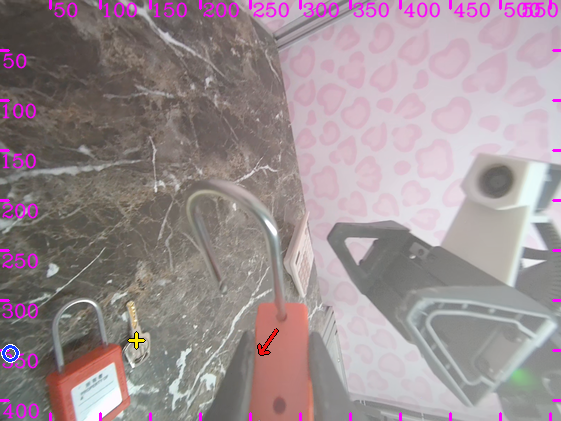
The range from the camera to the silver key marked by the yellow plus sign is 20.7 centimeters.
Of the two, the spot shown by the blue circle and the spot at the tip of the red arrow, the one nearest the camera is the spot at the tip of the red arrow.
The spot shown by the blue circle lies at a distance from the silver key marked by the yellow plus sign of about 7.8 centimeters.
